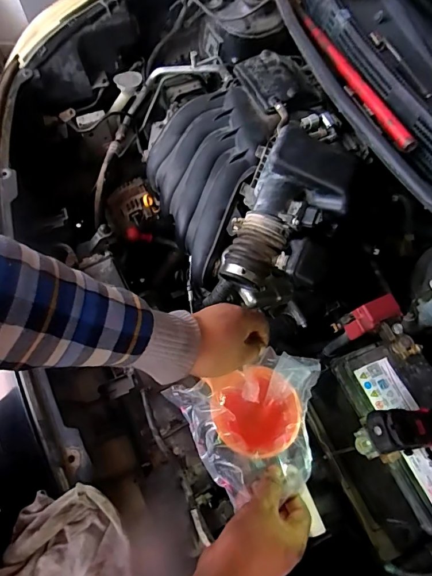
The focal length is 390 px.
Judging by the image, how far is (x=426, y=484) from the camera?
0.473m

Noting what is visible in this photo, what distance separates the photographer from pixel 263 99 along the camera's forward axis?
2.398 ft

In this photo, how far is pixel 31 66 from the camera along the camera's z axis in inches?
31.52

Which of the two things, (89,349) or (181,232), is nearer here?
(89,349)

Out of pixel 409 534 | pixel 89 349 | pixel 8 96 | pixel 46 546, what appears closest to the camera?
pixel 89 349

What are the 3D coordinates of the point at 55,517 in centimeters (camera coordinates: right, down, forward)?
(-17.8, 25.4, 42.8)

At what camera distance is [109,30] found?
834mm

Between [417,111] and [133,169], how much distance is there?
671 mm

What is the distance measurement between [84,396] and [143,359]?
32.2 cm

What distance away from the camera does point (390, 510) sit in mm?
558

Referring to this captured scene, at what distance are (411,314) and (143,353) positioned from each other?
0.524 meters

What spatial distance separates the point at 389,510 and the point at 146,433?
0.374m

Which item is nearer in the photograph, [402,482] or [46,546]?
[46,546]

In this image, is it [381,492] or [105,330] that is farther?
[381,492]

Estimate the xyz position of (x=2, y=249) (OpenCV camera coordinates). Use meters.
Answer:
(-0.157, -0.028, 0.283)

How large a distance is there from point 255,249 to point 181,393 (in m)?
0.236

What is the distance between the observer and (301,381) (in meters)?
0.484

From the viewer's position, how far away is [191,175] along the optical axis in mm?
733

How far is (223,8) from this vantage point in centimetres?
91.5

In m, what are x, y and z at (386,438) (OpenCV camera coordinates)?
(0.166, 0.147, 0.375)

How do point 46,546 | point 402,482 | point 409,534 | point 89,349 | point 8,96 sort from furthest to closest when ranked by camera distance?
point 8,96
point 409,534
point 402,482
point 46,546
point 89,349

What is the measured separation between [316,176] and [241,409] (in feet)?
1.137

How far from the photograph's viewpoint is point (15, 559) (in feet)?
1.428
